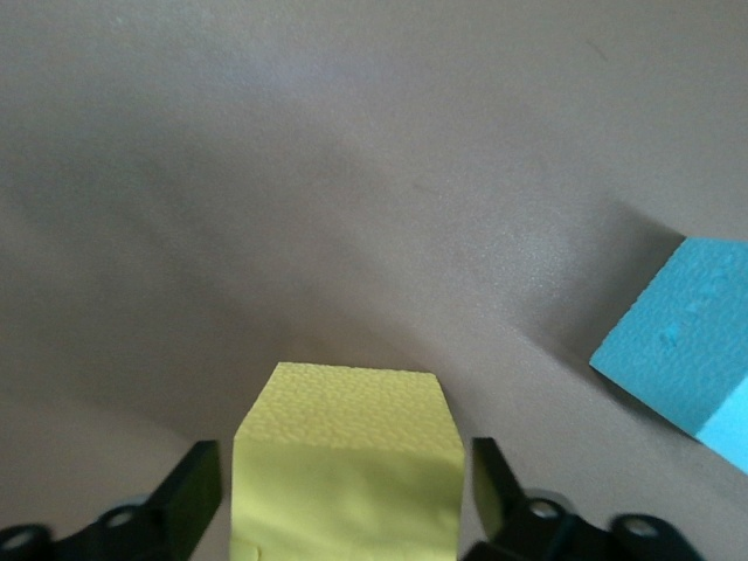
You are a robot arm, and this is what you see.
For a loop over y counting up from 0 in top-left-origin pixel coordinates, which is reached first, the yellow block at (348, 455) or the light blue cube at (676, 351)? the light blue cube
If pixels are streamed from the bottom row upward, does the yellow block at (348, 455) arrive after the light blue cube at (676, 351)? no
To tow the light blue cube at (676, 351) further from the centre of the photo, which side of it should the rope be tied to, left or right? right
